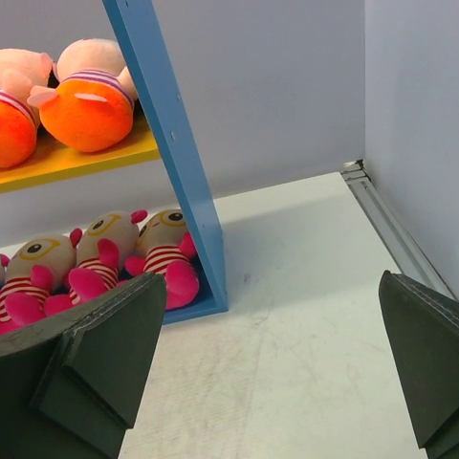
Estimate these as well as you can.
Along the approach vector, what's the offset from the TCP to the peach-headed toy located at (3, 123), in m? Still 0.234 meters.
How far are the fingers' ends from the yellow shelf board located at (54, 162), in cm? Roughly 35.4 centimeters.
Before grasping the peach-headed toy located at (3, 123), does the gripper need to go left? yes
